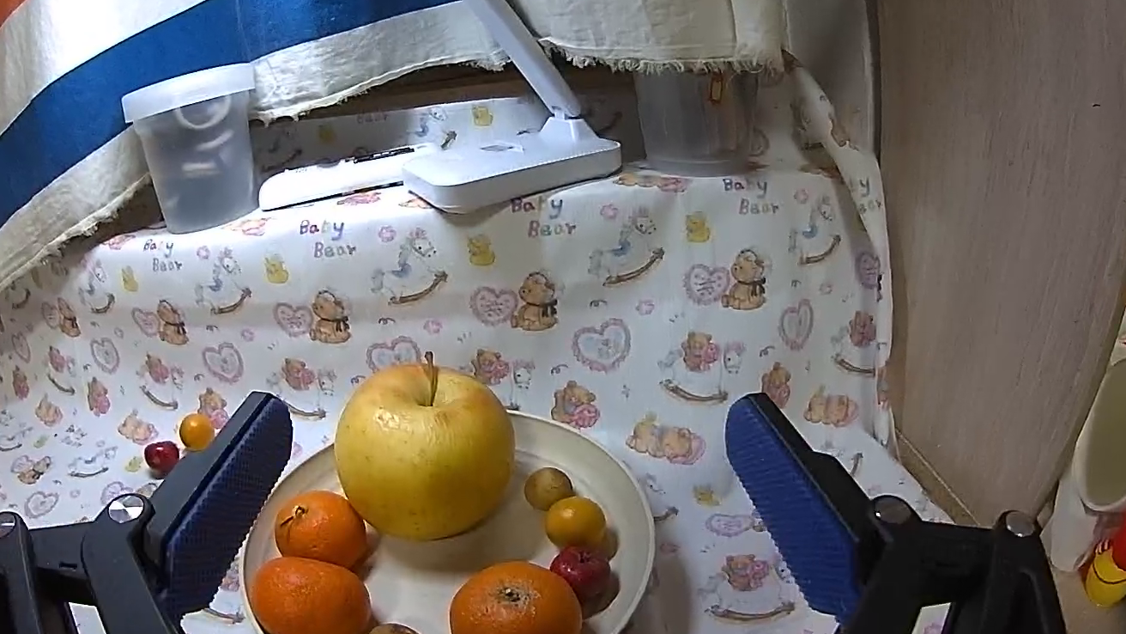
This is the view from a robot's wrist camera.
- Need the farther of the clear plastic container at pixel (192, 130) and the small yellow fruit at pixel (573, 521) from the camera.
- The clear plastic container.
